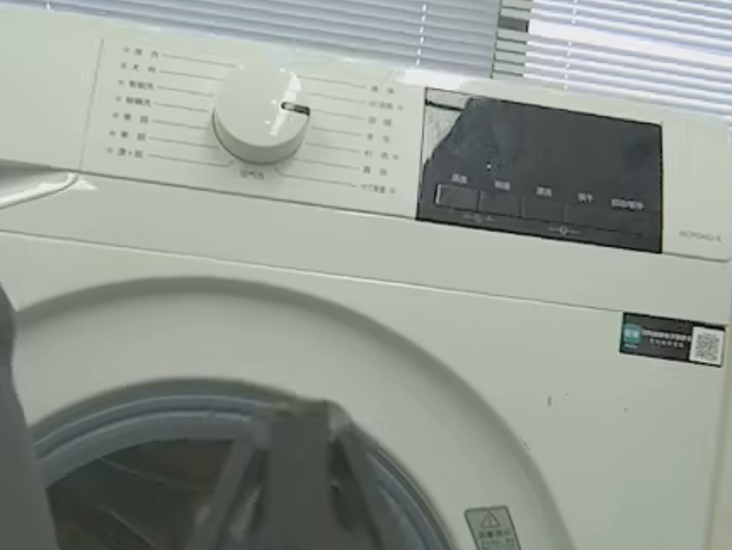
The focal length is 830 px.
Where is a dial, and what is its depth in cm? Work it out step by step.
Pixel: (259, 116)
Edge pixels: (261, 67), (261, 164)
Size in the image = 164 − 67 = 97 px
Real size ≈ 5.7 cm
Distance = focal length × real size / size in the image = 830 × 5.7 / 97 = 48.8 cm
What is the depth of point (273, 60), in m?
0.48
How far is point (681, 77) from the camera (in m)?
1.31
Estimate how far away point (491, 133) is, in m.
0.49
